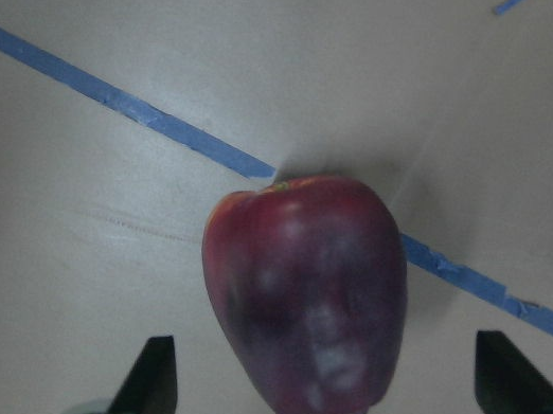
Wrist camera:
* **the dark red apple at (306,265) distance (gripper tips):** 0.028 m
